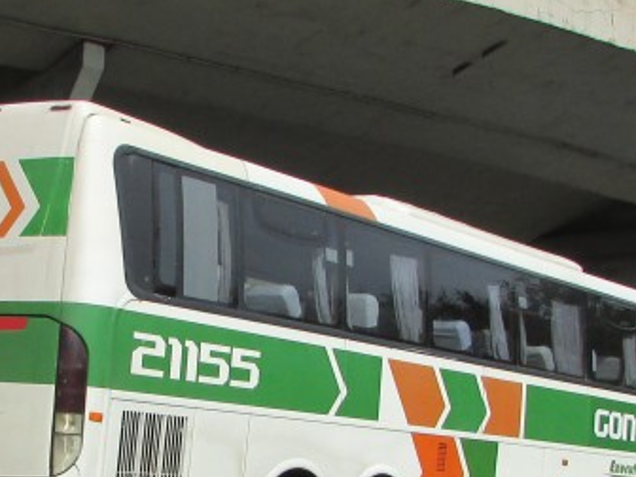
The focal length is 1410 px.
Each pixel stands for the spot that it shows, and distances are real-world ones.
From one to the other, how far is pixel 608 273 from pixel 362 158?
31.2 ft

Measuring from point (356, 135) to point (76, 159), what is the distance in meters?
14.3

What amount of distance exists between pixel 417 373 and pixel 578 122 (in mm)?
12900

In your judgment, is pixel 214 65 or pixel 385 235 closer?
pixel 385 235

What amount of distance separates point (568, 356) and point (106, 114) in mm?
6201

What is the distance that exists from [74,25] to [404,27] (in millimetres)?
4482

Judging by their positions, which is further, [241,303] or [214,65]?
[214,65]

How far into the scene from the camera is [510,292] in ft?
42.0

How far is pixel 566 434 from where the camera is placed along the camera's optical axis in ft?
44.3

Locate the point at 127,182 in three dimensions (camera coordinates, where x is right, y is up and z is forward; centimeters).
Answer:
(-122, 36, 901)

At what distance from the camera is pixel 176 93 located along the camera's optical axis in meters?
20.6

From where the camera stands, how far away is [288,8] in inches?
725

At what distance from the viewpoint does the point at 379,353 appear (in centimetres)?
1109

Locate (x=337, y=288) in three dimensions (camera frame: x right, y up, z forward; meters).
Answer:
(0.15, -0.38, 10.72)

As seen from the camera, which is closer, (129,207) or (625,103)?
(129,207)

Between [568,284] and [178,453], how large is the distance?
5.75 meters

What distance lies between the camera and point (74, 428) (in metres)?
8.45

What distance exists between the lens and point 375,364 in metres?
11.0

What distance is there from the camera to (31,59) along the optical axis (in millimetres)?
19122

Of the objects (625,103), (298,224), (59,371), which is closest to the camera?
(59,371)

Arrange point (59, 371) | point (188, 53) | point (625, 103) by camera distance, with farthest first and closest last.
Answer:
point (625, 103), point (188, 53), point (59, 371)

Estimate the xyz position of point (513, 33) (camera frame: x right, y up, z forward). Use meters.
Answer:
(2.78, 2.92, 20.06)

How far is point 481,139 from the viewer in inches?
938
